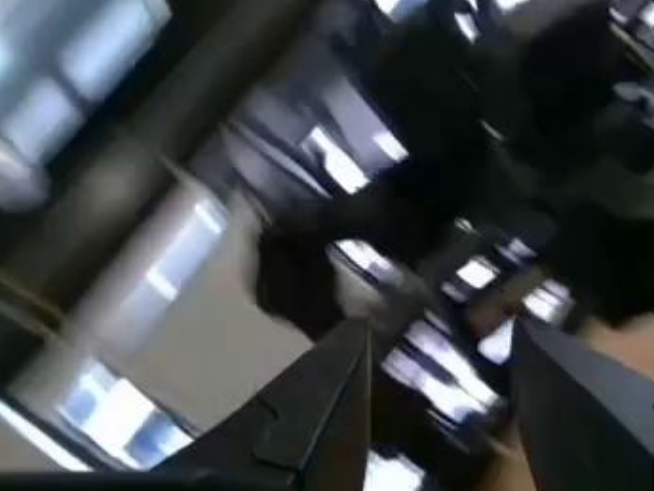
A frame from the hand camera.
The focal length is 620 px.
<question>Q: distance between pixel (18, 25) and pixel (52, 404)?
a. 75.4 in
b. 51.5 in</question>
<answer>a</answer>
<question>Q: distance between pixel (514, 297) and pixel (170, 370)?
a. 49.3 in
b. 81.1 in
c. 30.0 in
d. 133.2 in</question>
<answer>d</answer>
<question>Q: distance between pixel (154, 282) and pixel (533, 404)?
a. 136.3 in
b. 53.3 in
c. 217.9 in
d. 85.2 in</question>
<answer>a</answer>
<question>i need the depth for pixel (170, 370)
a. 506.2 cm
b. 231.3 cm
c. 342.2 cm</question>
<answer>c</answer>
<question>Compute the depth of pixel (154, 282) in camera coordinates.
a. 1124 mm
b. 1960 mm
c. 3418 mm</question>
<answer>c</answer>
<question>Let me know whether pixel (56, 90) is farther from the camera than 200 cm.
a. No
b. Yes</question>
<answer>b</answer>
